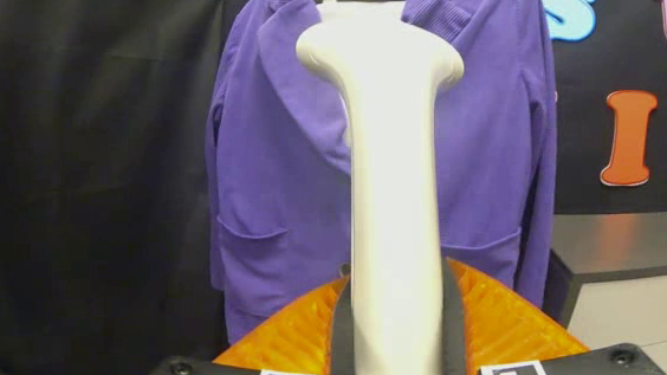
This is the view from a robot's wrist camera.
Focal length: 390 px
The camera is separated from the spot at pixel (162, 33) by 1.01 meters.
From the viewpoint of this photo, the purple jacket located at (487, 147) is 0.39 meters away.
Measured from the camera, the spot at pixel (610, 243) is 0.46 meters away.
